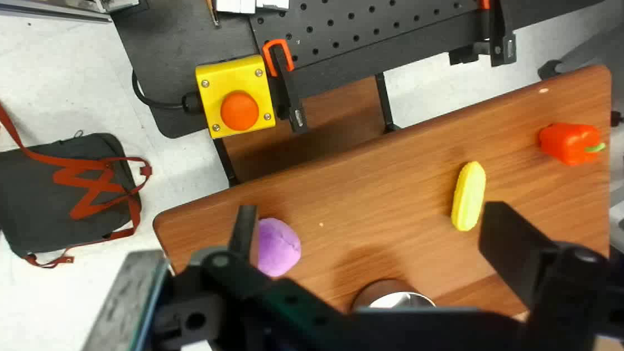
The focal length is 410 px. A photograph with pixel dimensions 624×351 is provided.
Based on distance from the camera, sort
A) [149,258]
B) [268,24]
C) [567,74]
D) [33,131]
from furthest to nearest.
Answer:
[33,131]
[567,74]
[268,24]
[149,258]

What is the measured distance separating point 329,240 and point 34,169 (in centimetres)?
90.5

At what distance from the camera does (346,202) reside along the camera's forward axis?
1.704 ft

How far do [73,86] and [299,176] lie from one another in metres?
0.875

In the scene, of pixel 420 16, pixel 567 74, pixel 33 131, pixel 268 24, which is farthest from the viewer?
pixel 33 131

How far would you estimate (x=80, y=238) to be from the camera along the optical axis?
1.135m

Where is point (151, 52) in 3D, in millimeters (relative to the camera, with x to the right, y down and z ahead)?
(-179, -137, 450)

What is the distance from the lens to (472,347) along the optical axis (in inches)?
3.38

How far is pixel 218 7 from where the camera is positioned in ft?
1.407

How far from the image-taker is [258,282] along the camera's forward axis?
0.327ft

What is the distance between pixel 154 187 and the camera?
1.201m

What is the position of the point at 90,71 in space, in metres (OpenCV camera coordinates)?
(-0.587, -0.275, 1.064)

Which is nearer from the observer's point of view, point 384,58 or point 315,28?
point 315,28

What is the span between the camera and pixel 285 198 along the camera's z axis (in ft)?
1.636

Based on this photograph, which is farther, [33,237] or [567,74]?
[33,237]

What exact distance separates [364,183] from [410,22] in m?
0.199

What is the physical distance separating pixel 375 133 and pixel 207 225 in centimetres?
30.2

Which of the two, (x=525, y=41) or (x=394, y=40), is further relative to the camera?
(x=525, y=41)

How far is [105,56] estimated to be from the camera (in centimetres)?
105.9

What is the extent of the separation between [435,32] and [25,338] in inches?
59.31

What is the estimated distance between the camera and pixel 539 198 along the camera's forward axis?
0.584 metres

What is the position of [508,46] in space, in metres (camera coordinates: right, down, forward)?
(0.234, -0.154, 0.497)

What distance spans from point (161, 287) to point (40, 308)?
4.838ft
